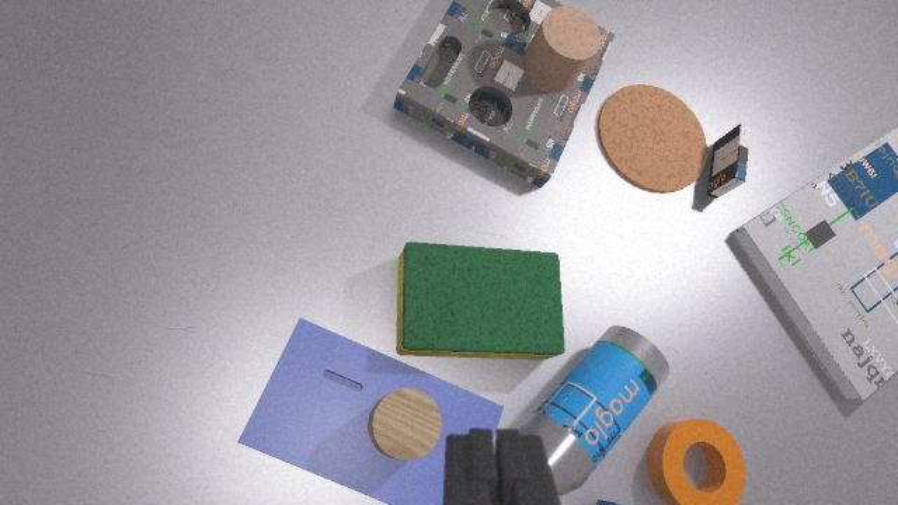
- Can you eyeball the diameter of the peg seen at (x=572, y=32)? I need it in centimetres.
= 4.5
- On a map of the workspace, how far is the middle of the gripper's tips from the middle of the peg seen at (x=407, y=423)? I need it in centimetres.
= 1.5
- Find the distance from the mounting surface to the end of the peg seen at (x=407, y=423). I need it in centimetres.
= 2.7
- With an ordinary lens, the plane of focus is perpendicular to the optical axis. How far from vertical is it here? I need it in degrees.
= 68
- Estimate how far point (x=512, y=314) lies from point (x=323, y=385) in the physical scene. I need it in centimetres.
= 12.5
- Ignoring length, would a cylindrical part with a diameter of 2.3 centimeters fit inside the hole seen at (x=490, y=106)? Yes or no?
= Yes.
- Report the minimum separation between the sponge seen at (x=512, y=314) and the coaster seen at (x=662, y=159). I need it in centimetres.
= 10.8
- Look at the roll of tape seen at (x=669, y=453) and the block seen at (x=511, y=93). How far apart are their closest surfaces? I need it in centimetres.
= 19.1
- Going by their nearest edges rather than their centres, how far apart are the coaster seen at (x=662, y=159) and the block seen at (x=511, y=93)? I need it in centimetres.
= 1.8
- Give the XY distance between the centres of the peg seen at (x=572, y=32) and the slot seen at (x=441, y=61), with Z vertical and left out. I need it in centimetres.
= 8.6
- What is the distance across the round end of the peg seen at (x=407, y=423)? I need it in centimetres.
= 4.0
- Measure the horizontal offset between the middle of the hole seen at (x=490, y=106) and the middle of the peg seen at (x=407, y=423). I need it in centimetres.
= 23.3
